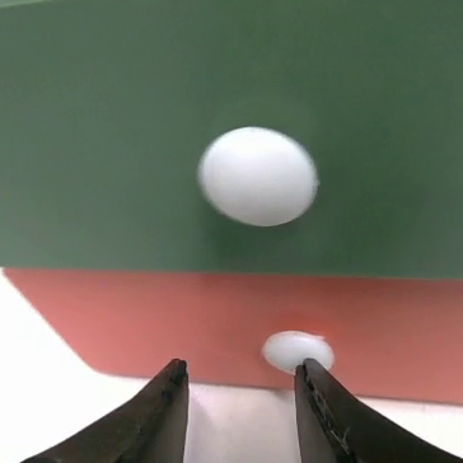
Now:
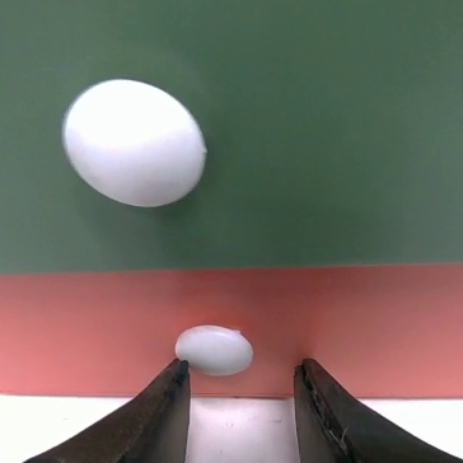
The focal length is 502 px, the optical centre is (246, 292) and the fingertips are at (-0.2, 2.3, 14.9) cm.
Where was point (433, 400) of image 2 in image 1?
out of view
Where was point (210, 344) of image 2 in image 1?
[294, 348]
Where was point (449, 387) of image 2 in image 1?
out of view
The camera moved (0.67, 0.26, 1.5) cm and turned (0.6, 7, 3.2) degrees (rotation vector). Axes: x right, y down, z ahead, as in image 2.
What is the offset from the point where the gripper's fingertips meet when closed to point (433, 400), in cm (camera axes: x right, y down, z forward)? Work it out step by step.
Match in image 1: out of view, so can't triangulate
Depth by eye ≈ 15.9 cm
Right of the camera = (x - centre x) × depth / focal length = (433 - 246) × 15.9 / 502 = 5.9 cm
Down from the camera = (y - centre y) × depth / focal length = (400 - 292) × 15.9 / 502 = 3.4 cm
Offset = (right, down, depth) - fingertips = (5.9, 3.4, 15.9) - (-0.2, 2.3, 14.9) = (6.1, 1.1, 1.0) cm
Between the fingers? no
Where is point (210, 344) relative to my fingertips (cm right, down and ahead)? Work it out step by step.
Match in image 1: (294, 348)
Lens distortion: small
With the camera's turn undone = (294, 348) rotated by (-0.6, -7, -3.2) degrees = (236, 352)
Parallax in x = 236 - 210 = 26 px
Pixels from centre = 236 - 246 = -10 px
Depth = (focal length × move right - pixels from centre × move ahead) / parallax = (502 × 0.67 - (-10) × 1.5) / 26 = (336.34 - (-15)) / 26 = 351.34 / 26 = 13.5 cm
Right of the camera = (x - centre x) × depth / focal length = (210 - 246) × 13.5 / 502 = -1.0 cm
Down from the camera = (y - centre y) × depth / focal length = (344 - 292) × 13.5 / 502 = 1.4 cm
Offset = (right, down, depth) - fingertips = (-1.0, 1.4, 13.5) - (-0.2, 2.3, 14.9) = (-0.8, -0.9, -1.4) cm
Between the fingers? maybe
